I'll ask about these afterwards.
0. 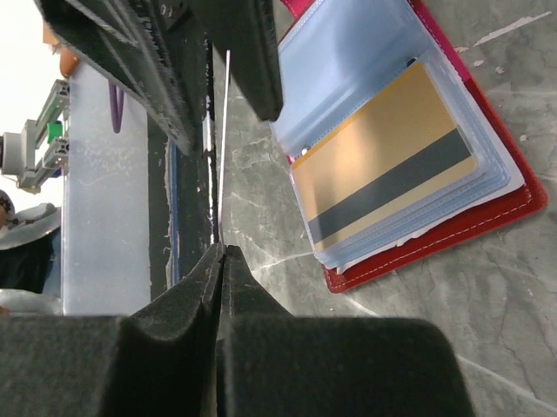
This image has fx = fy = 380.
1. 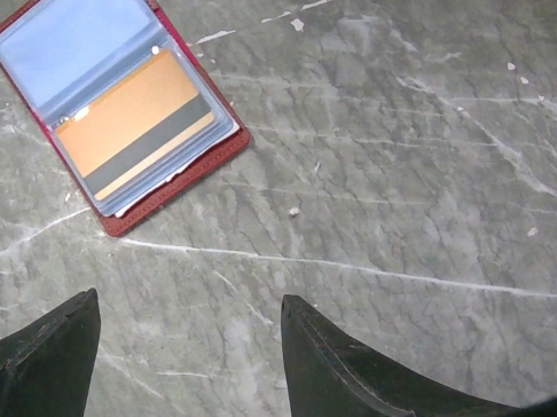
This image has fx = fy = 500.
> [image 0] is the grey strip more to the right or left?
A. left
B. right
B
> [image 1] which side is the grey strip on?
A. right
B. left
B
